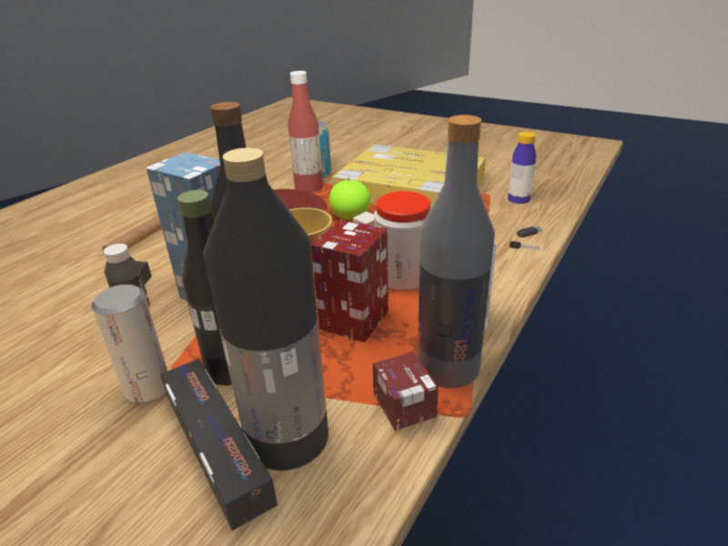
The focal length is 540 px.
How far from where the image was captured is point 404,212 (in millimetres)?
732

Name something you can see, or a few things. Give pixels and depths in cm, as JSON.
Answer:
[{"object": "can", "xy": [131, 341], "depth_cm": 57.4}, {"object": "bottle", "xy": [304, 137], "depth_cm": 105.1}, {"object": "box", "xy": [405, 390], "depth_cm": 56.1}]

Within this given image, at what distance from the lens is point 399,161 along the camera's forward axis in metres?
1.116

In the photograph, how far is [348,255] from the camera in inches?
25.15

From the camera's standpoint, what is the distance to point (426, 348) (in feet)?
2.015

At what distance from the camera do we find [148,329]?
1.925 feet

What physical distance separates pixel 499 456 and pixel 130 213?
126.5 centimetres

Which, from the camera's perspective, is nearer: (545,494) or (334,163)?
(334,163)

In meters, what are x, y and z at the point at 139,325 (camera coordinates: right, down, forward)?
(-0.238, 0.055, 0.573)

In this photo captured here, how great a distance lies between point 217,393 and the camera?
578 millimetres

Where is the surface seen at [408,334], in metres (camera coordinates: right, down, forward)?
(0.058, 0.081, 0.713)

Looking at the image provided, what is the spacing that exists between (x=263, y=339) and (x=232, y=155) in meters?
0.151

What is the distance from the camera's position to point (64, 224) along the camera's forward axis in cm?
102.7

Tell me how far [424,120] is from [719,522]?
1356 millimetres

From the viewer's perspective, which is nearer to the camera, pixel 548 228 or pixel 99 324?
pixel 99 324

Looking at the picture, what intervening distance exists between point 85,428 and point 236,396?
210mm

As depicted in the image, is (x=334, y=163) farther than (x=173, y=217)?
Yes

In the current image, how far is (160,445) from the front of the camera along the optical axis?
0.570 metres
